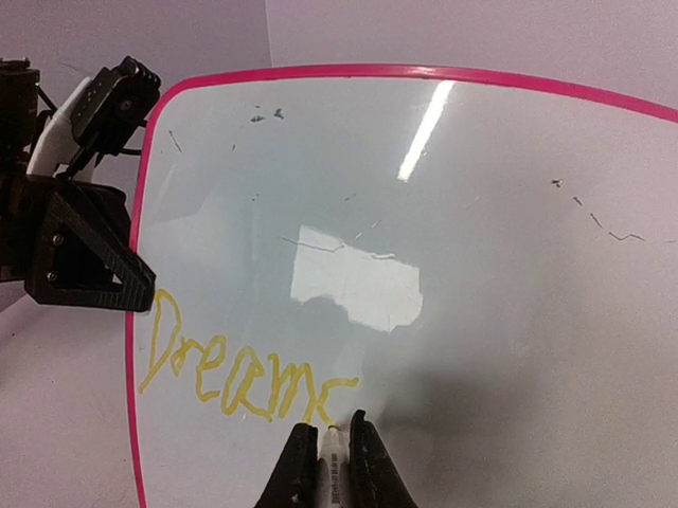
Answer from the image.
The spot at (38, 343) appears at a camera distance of 366 mm.
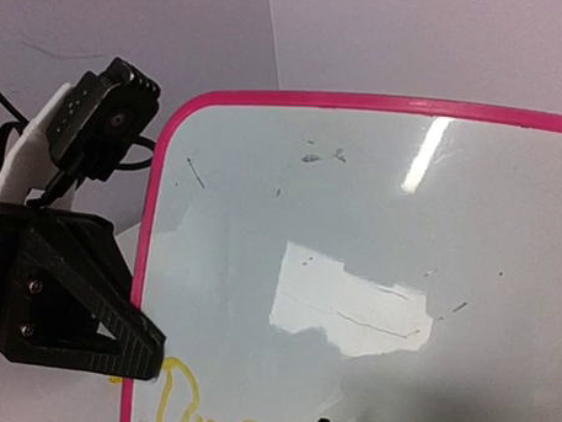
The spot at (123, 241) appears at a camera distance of 604 mm.
